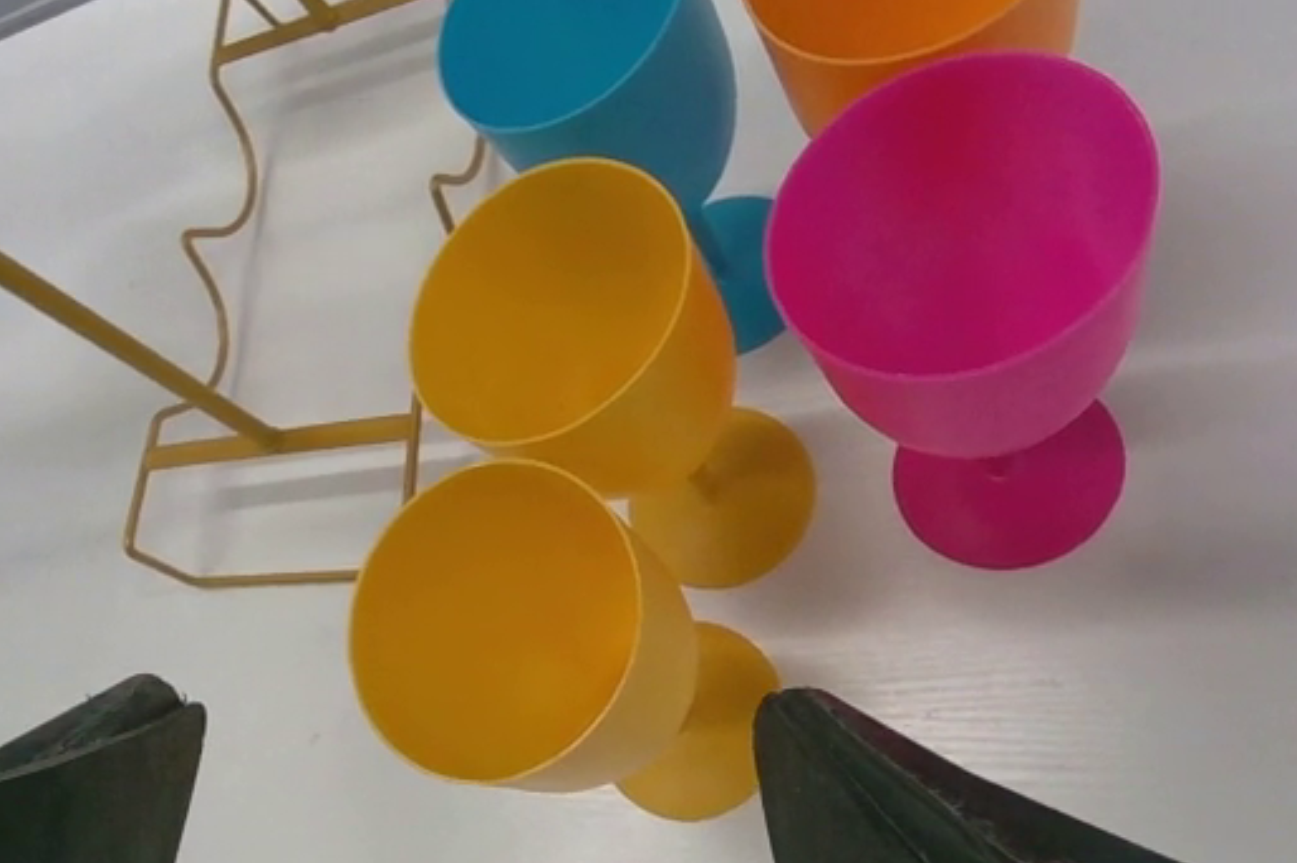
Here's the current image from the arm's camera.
To switch this shot from landscape to portrait, suppose you rotate it a quarter turn to the right, clockwise. Would the orange cup near (851, 29) then sit below or above the yellow cup near (548, 682)?
A. below
B. above
A
Ignoring the half of the frame that the pink cup near (970, 193) is in, which half remains to look at, right or left?
A. left
B. right
A
In the picture, if the blue cup near (584, 59) slid a little to the right, would the sideways gap between the blue cup near (584, 59) and the orange cup near (851, 29) widen?
A. no
B. yes
A
With a horizontal ruler's zero at the left edge of the photo, which has the smaller reading, the yellow cup near (548, 682) or the pink cup near (970, 193)?
A. the yellow cup
B. the pink cup
A
